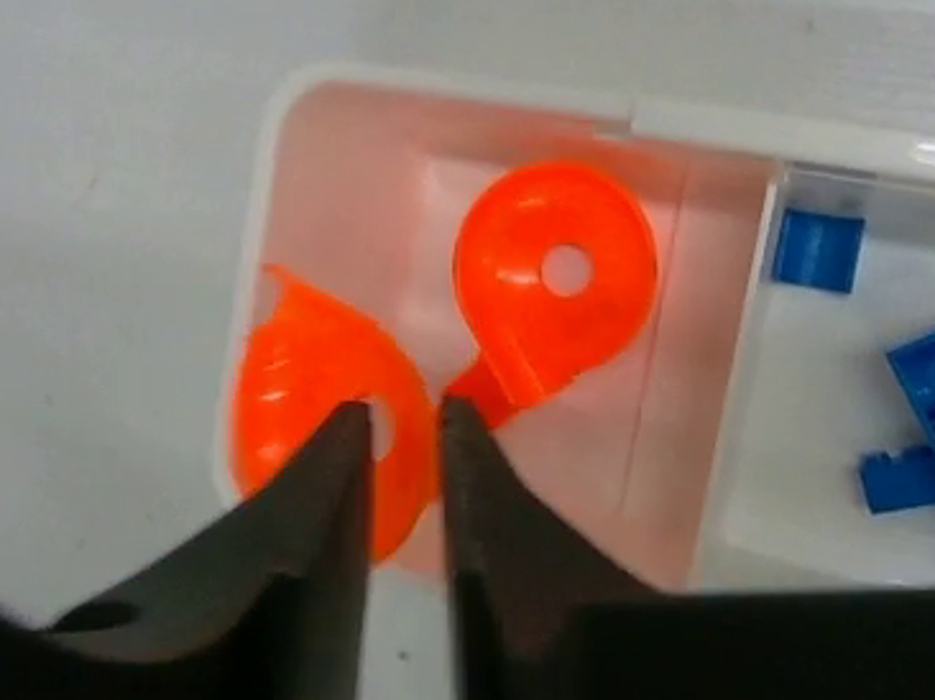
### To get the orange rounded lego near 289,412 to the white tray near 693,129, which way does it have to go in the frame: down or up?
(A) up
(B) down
A

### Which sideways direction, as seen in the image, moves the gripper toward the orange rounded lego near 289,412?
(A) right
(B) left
B

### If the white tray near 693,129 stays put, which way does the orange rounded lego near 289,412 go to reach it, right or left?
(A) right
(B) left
A

